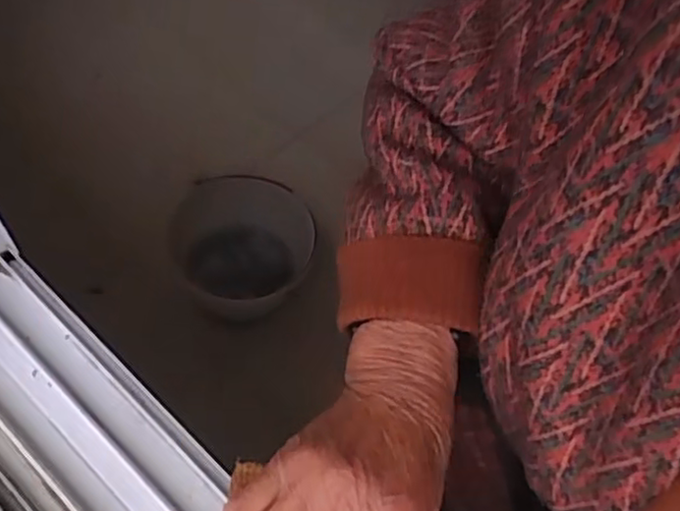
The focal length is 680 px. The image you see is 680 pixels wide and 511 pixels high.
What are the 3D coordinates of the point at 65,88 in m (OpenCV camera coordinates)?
(-0.727, -0.441, 1.795)

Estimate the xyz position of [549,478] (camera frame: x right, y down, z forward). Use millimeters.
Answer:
(90, 96, 292)

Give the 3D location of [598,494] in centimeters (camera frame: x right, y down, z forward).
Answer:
(10.3, 9.5, 26.9)

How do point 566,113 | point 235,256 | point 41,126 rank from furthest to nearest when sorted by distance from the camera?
1. point 41,126
2. point 235,256
3. point 566,113

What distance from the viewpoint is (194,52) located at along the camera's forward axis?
6.660 feet

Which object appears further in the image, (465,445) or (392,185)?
(465,445)

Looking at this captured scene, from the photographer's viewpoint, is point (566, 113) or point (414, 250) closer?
point (566, 113)

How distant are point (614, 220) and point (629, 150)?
2.5cm

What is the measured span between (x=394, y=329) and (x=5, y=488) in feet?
0.686

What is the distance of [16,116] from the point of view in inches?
68.02

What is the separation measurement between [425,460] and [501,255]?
0.094 m

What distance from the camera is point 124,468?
34.0cm

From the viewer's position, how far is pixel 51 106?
5.848 ft

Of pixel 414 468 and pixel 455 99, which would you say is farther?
pixel 455 99

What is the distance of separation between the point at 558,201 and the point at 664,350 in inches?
2.51

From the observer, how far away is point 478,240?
0.342 meters

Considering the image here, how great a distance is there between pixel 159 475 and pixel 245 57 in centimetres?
196.4

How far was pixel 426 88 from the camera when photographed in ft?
1.162

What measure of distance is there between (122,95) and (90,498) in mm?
1720

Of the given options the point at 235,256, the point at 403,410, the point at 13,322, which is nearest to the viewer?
the point at 403,410

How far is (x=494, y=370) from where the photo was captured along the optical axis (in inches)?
12.59

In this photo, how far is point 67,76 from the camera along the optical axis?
1795mm

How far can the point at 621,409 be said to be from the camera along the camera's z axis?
0.815 feet
